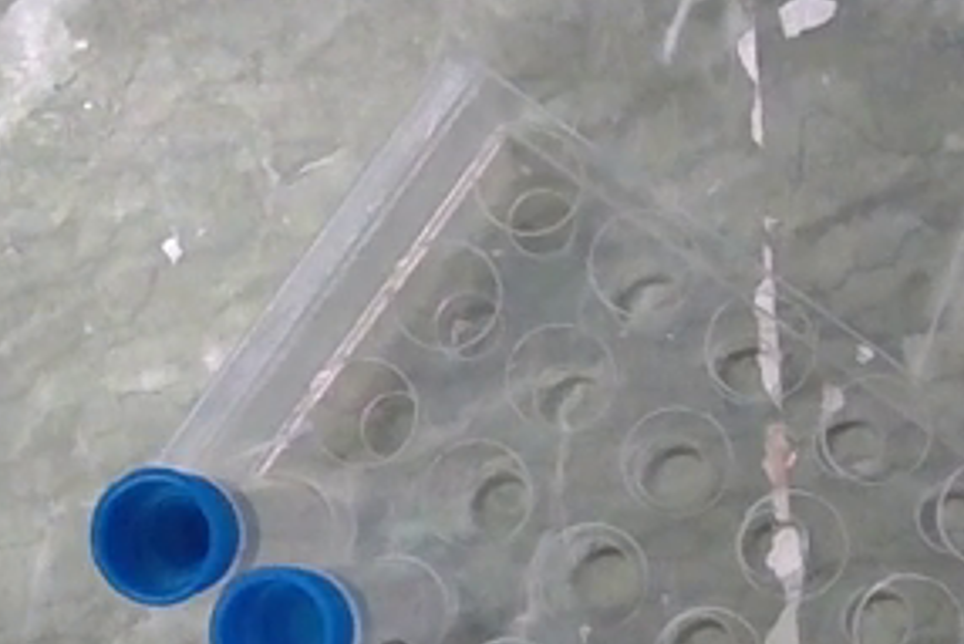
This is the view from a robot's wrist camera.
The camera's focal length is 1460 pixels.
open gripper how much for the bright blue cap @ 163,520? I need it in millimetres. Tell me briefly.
Side to side, the width of the bright blue cap @ 163,520 is about 15 mm.

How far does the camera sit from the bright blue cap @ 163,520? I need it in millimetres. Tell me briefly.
The camera sees the bright blue cap @ 163,520 at a depth of 143 mm.

